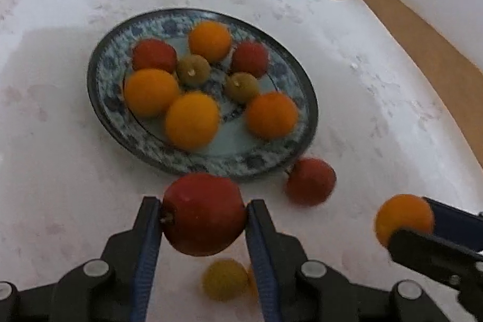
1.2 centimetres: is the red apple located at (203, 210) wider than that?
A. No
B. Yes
B. Yes
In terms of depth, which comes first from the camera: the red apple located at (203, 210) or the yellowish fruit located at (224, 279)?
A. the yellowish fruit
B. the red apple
B. the red apple
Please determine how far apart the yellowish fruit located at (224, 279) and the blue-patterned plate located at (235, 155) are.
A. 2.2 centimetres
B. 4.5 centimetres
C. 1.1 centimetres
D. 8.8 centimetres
D. 8.8 centimetres
